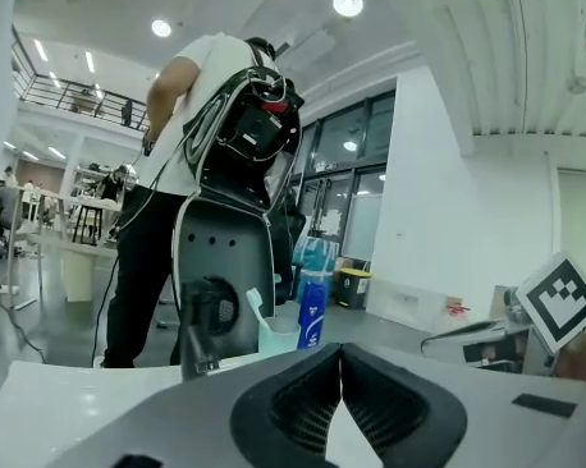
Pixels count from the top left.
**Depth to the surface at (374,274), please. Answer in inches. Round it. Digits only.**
103

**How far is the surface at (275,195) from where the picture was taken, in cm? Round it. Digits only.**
64

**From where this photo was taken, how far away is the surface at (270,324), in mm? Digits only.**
355

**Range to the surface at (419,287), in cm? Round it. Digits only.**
207

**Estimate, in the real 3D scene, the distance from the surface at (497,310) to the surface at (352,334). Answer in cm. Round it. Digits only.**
173

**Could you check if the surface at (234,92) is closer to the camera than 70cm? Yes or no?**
yes

